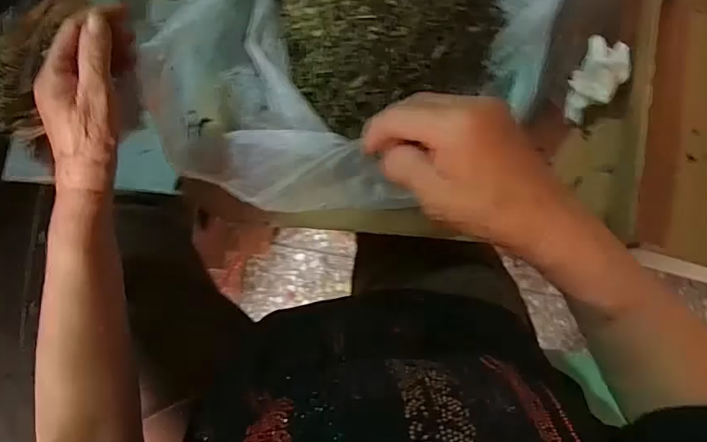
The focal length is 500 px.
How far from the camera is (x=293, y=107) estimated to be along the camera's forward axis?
38.7 cm

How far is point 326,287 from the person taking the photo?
0.97 metres

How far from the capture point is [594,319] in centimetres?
26.1

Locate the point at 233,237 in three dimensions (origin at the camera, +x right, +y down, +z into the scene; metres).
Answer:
(-0.235, 0.025, 0.954)

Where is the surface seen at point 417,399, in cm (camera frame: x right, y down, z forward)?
(2.5, 7.5, 20.3)

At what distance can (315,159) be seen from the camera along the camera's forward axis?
36.5cm

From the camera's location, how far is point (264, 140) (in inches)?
15.38

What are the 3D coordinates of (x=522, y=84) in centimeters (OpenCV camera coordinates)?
(13.0, -11.3, 38.0)

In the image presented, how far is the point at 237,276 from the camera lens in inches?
39.05

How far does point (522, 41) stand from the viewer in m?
0.38

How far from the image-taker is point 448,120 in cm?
25.1

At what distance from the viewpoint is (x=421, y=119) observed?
0.864ft
